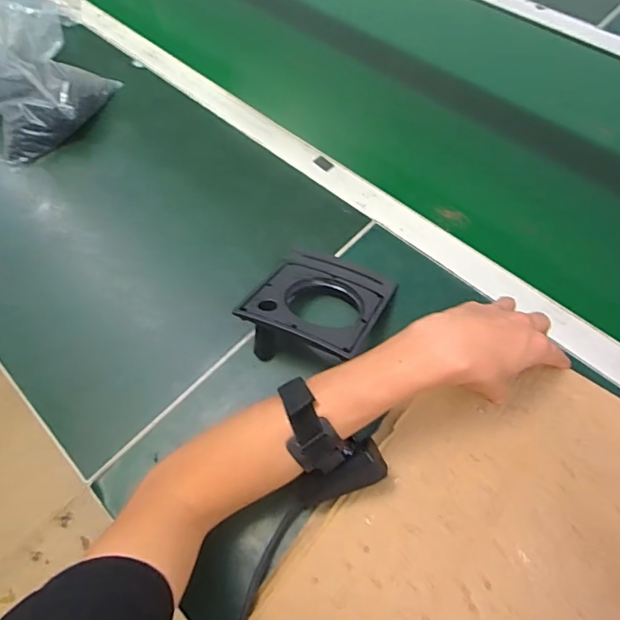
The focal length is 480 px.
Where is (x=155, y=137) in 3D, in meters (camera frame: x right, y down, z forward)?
(-0.213, -0.237, 0.659)

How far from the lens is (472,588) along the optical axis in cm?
36.6

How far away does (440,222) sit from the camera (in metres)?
0.549

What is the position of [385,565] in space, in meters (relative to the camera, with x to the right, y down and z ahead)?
(0.058, 0.199, 0.374)

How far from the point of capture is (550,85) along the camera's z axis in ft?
3.132

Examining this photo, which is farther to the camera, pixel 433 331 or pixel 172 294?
pixel 172 294

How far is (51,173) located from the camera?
0.643 m

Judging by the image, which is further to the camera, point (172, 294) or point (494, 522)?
point (172, 294)

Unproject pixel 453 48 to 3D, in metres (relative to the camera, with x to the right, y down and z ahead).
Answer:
(0.324, -0.590, 1.077)

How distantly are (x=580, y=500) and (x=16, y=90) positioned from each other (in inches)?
31.64

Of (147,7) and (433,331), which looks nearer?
(433,331)

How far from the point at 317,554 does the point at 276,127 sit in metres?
0.513

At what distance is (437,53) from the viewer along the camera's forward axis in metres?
1.102

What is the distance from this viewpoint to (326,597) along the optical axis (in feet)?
1.205

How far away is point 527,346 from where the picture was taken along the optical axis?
1.183ft

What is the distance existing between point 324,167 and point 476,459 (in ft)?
1.239

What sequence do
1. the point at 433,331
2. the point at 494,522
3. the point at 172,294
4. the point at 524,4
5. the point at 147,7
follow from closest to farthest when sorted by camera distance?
the point at 433,331 < the point at 494,522 < the point at 172,294 < the point at 524,4 < the point at 147,7

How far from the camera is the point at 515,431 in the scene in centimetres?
42.3

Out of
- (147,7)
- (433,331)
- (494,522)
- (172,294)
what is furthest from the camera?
(147,7)

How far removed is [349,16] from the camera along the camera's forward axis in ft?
3.867

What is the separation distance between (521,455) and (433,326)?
0.159m

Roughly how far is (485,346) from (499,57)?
3.022 ft

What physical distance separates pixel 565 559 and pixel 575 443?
0.305 feet
